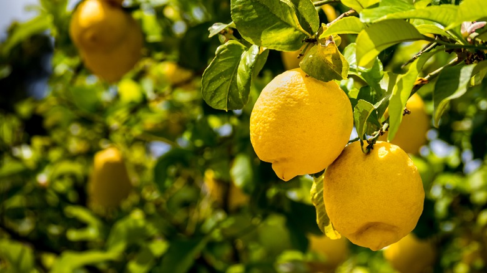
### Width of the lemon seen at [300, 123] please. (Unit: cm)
8 centimeters

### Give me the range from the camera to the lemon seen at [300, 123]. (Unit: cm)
62 centimeters

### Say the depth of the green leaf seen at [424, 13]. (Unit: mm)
573 millimeters

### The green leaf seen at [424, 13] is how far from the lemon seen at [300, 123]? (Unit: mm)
124 millimeters

